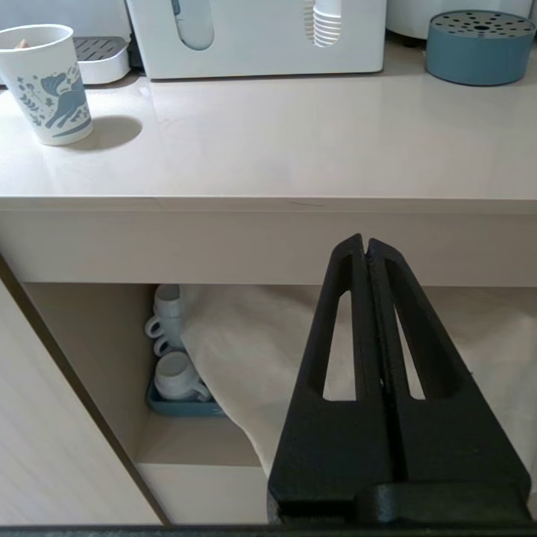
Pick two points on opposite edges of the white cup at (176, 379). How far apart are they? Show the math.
True size ≈ 7.8 cm
Edges: (162, 356), (188, 399)
Size in pixels = √((188 - 162)² + (399 - 356)²) = 50 px
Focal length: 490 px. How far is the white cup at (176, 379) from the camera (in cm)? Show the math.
Distance = focal length · true size / size in pixels = 490 · 7.8 / 50 = 76.4 cm
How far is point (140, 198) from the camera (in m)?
0.388
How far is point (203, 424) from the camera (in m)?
0.775
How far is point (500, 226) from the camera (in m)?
0.396
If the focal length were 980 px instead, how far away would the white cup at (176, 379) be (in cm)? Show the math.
Distance = focal length · true size / size in pixels = 980 · 7.8 / 50 = 152.9 cm
